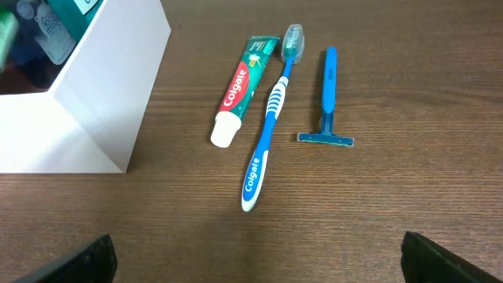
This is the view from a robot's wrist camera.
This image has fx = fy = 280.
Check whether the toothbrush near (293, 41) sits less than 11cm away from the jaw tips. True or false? False.
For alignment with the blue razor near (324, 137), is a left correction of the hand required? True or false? False.
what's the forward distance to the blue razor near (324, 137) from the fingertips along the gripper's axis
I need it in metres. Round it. 0.14m.
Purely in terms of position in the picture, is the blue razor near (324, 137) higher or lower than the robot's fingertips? Higher.
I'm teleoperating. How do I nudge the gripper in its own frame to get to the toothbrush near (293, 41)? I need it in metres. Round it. Right by 0.04m, up by 0.05m, forward by 0.22m.
